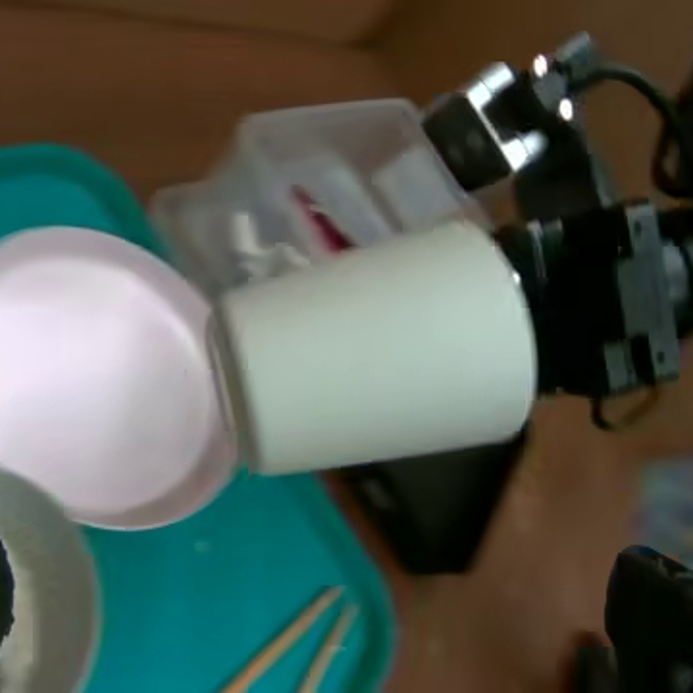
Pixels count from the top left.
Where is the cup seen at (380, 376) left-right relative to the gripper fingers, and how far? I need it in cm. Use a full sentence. The TCP must translate sideways to align with the cup seen at (380, 376), by 2cm right.
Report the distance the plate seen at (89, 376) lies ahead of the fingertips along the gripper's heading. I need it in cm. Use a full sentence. The along-axis distance from the fingertips to the plate seen at (89, 376) works out to 25cm.
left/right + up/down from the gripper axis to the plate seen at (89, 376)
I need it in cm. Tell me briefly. You'd move 13cm left and 10cm down.
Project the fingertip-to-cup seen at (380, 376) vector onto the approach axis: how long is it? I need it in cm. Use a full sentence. The along-axis distance from the fingertips to the cup seen at (380, 376) works out to 9cm.
